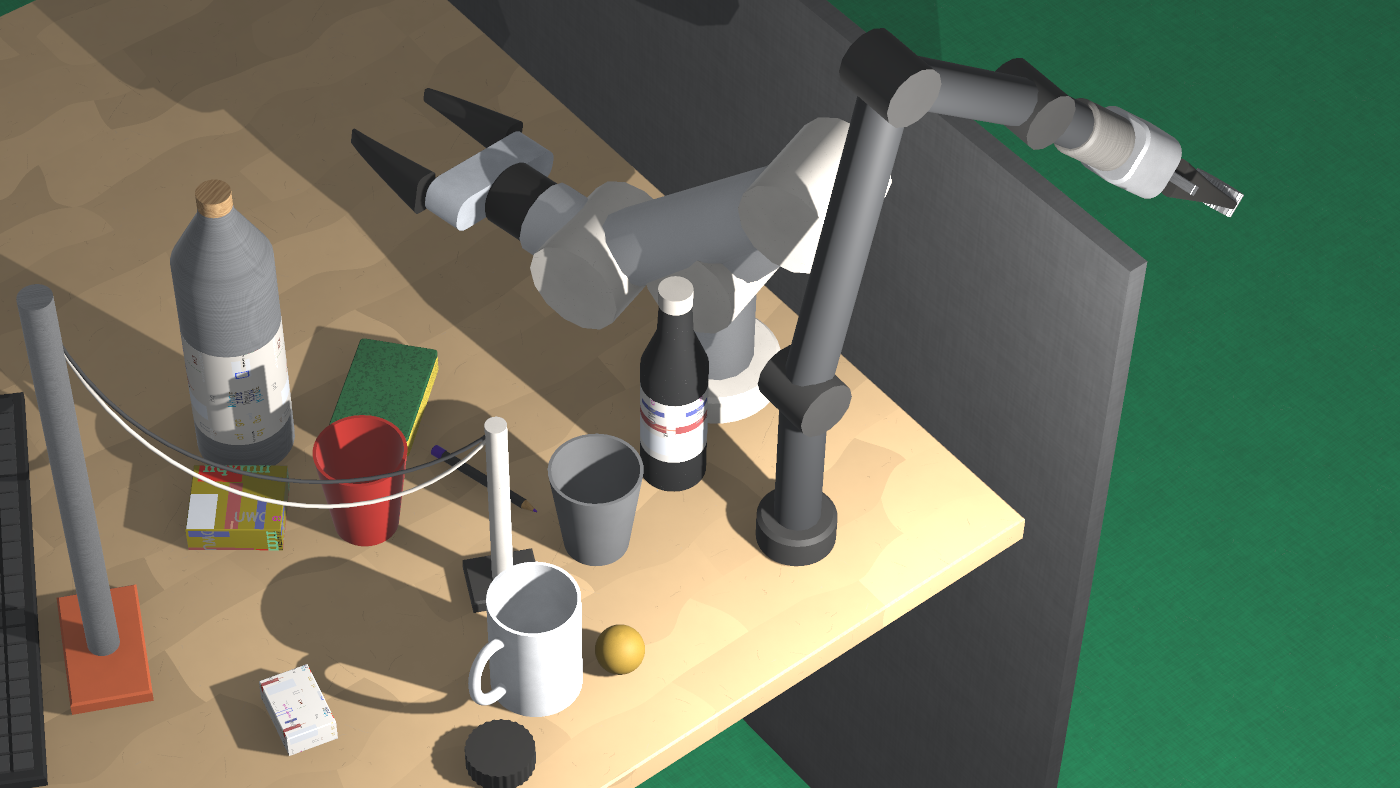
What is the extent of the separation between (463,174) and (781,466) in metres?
0.415

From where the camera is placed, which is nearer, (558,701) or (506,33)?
(558,701)

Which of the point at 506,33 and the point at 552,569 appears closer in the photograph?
the point at 552,569

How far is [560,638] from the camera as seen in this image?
2.638 meters

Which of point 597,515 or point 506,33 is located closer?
point 597,515

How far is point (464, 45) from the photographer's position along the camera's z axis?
3.268m

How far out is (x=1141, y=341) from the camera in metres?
4.182

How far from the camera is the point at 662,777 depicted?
3709 mm

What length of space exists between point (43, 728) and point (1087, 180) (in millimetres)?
2094

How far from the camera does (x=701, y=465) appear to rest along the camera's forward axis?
2.871 m

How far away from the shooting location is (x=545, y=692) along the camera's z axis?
105.64 inches

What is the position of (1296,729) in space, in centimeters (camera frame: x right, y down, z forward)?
(70.0, 39.4, 376.9)

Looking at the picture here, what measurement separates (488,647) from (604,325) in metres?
0.363

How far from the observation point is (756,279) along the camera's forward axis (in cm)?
281.7

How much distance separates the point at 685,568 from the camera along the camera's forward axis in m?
2.817

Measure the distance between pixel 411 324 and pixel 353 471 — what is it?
21.8cm

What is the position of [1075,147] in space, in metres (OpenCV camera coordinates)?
(0.322, -0.211, 2.753)
